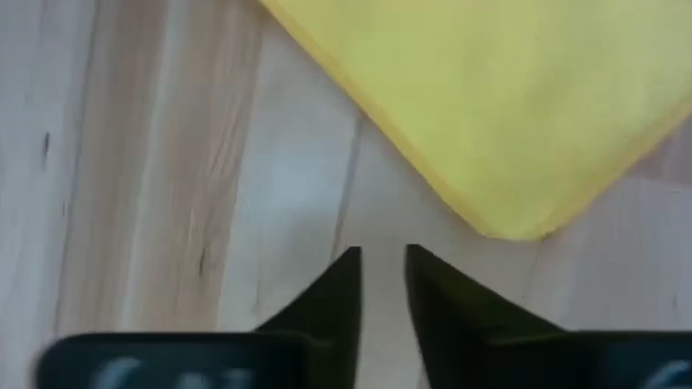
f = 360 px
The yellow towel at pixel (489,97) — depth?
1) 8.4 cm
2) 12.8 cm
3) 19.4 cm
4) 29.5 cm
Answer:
2)
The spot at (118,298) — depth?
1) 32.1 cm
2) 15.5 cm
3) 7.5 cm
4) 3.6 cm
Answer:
2)
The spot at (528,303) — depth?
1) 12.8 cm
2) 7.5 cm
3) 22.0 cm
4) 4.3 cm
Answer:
1)
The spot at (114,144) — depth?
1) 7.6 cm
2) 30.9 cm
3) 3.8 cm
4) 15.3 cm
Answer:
4)
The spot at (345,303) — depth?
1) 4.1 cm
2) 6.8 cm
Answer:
2)
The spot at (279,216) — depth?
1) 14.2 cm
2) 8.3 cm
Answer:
1)
